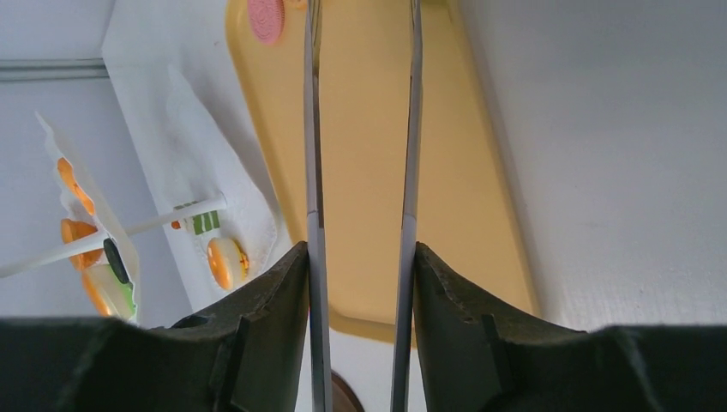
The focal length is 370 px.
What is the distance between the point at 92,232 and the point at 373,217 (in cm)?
34.3

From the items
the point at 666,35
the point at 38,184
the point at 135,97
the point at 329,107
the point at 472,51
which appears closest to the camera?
the point at 666,35

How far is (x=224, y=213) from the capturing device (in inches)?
18.74

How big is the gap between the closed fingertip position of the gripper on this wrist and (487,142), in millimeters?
94

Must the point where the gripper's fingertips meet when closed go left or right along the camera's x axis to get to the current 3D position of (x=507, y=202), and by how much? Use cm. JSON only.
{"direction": "right", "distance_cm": 7.5}

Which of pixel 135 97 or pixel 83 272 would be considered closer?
pixel 83 272

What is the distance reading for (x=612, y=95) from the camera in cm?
15.0

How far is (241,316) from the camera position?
0.252 ft

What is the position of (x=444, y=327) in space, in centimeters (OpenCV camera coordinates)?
(1.8, 2.8, 8.6)

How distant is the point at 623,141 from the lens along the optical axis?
152 millimetres

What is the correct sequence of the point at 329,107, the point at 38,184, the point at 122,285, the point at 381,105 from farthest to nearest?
1. the point at 38,184
2. the point at 122,285
3. the point at 329,107
4. the point at 381,105

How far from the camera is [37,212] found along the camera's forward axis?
2.159ft

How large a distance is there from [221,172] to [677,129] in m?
0.42

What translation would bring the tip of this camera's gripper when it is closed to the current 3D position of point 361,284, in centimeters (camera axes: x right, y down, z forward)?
(-0.3, 4.8, 15.9)

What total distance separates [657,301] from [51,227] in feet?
2.85

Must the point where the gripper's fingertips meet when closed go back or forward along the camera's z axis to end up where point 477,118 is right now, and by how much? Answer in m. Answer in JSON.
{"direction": "forward", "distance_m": 0.044}

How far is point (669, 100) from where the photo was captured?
0.14 meters

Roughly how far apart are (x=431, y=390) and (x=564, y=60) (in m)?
0.14

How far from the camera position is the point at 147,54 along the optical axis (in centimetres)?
52.0

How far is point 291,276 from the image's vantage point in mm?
104

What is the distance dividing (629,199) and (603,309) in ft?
0.19

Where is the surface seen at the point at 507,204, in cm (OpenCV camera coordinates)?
(7.4, -0.1, 19.4)

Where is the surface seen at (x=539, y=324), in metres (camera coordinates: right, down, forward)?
(0.034, 0.023, 0.072)

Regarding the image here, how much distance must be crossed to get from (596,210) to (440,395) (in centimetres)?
12.4

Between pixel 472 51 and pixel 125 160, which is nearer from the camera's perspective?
pixel 472 51

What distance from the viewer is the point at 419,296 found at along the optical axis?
11.9 cm

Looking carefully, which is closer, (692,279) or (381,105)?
(692,279)
